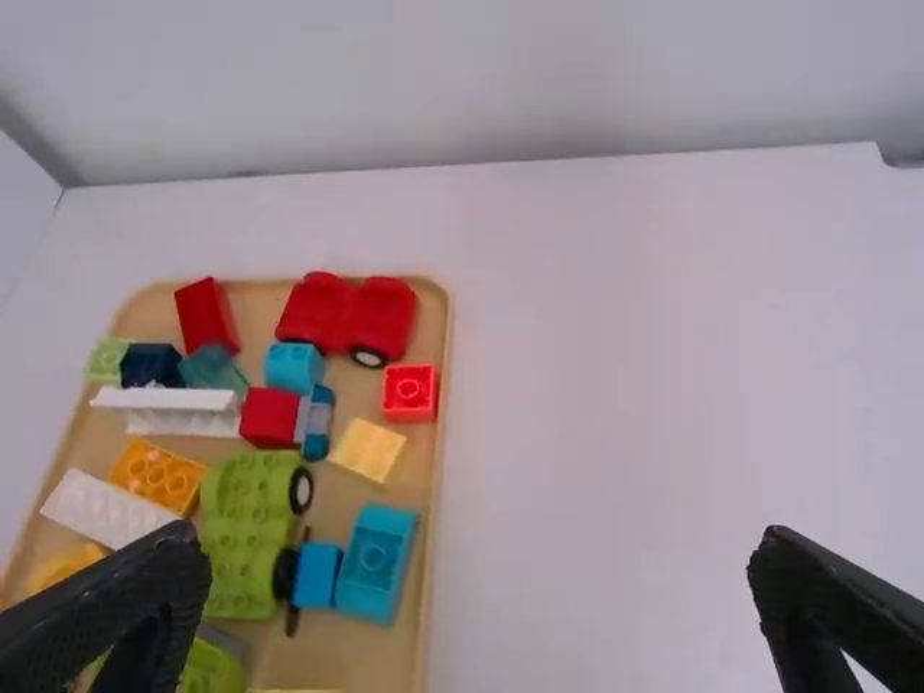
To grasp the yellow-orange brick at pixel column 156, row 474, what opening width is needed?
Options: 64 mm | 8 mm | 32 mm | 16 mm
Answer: 32 mm
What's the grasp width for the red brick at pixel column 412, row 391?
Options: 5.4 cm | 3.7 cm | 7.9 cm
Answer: 3.7 cm
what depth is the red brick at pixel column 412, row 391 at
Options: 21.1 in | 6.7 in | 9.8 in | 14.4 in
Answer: 14.4 in
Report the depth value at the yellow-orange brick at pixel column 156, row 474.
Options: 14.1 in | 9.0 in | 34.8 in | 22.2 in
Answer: 14.1 in
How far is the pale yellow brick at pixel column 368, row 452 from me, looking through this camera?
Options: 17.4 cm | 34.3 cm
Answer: 34.3 cm
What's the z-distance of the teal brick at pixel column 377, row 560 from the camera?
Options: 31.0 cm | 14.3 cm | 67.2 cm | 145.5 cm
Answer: 31.0 cm
